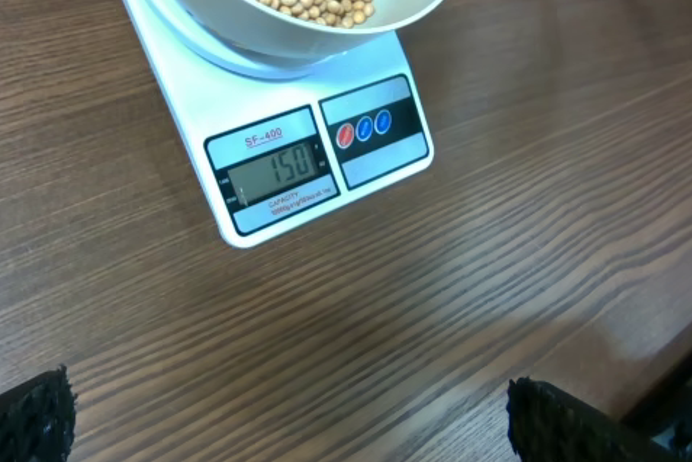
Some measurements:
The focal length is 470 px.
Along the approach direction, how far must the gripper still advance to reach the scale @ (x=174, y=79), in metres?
About 0.179m.
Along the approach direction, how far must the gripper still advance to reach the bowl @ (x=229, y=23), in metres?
About 0.147m.
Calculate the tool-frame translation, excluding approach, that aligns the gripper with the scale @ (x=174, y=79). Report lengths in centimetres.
Move 6.5cm left and 3.7cm up.
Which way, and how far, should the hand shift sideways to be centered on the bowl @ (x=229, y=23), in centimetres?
My estimate is 3.0cm left.
